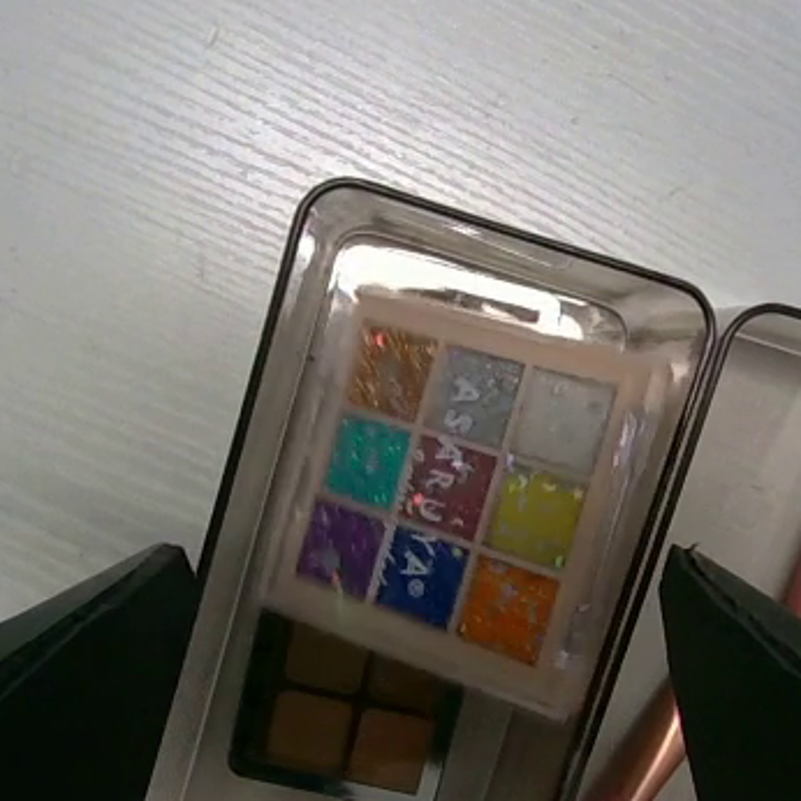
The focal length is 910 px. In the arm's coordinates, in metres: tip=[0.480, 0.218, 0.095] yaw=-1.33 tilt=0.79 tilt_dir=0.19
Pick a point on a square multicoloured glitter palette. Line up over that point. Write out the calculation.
Square multicoloured glitter palette: at (471, 454)
Where the gripper would land: (424, 526)
Error right in the picture ≈ 0.010 m
Error up in the picture ≈ 0.016 m
Picture right, in the arm's axes = (cos(yaw), sin(yaw)) = (cos(-1.33), sin(-1.33)) = (0.238, -0.971)
Picture up, in the arm's axes = (-sin(yaw), cos(yaw)) = (0.971, 0.238)
Move = error right · picture right + error up · picture up = 0.010 · (0.238, -0.971) + 0.016 · (0.971, 0.238) = (0.018, -0.006) m
New position = tip + move = (0.480, 0.218) + (0.018, -0.006) = (0.498, 0.212) m
Distance to move = √(0.018² + (-0.006)²) = 0.019 m
Lined up to begin with (within 0.02 m)? 0.019 < 0.02, so yes
